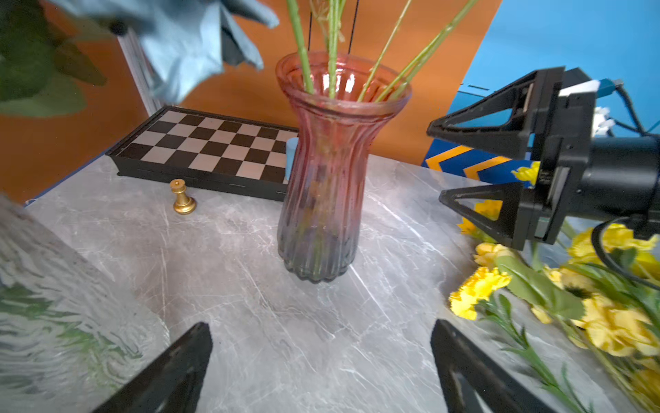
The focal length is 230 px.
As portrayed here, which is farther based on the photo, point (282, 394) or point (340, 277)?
point (340, 277)

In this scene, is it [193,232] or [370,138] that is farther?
[193,232]

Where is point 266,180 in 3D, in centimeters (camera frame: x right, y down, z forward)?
(-8.5, -3.0, 34.6)

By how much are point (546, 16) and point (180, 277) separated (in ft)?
1.94

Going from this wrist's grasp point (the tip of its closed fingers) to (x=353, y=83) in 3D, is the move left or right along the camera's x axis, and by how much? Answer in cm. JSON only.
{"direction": "right", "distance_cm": 2.7}

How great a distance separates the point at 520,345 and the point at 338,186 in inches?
10.25

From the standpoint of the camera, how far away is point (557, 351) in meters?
0.27

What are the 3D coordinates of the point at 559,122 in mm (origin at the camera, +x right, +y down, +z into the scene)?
(165, -52, 161)

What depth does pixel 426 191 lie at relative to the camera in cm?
44.0

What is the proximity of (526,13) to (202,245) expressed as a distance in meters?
0.55

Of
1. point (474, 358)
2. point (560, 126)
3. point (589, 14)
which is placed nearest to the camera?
point (474, 358)

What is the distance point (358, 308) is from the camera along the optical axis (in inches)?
10.86

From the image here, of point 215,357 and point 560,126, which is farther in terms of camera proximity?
point 215,357

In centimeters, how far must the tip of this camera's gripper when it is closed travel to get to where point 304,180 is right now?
12.9

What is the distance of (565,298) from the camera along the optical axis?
0.810 feet

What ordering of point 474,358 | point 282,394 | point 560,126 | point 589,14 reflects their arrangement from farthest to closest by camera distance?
point 589,14
point 282,394
point 560,126
point 474,358

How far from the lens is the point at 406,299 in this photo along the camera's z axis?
0.29 m

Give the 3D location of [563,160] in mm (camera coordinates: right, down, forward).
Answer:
(156, -25, 149)

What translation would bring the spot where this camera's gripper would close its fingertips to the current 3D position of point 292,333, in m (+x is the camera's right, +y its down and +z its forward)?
(-0.033, 0.082, 0.154)

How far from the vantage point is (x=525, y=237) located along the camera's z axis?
0.682 feet

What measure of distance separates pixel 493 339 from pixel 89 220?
20.90 inches

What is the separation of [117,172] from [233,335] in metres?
0.32

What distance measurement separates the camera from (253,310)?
25.9 cm

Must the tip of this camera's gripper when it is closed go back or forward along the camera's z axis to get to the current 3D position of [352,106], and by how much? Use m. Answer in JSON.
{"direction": "forward", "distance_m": 0.043}

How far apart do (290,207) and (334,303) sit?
4.93 inches

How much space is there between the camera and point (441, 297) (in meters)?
0.30

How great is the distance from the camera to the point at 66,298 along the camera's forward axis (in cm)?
13.8
